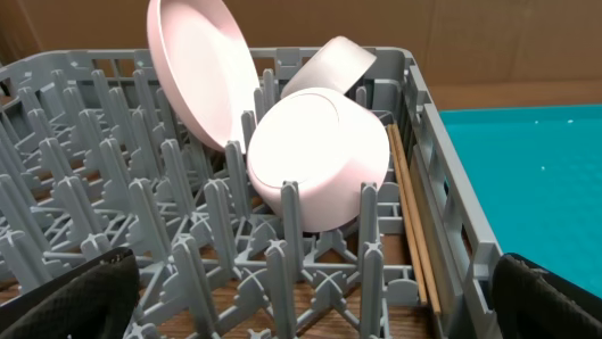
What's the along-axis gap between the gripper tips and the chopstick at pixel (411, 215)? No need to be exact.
179mm
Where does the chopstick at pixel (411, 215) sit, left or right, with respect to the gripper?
right
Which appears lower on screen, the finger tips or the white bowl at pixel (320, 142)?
the finger tips
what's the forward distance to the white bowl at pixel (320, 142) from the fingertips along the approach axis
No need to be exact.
166mm
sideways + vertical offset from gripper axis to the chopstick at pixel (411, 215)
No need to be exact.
79mm to the right, then 123mm down
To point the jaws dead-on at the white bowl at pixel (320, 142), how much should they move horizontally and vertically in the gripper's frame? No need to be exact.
2mm to the right, then 48mm down
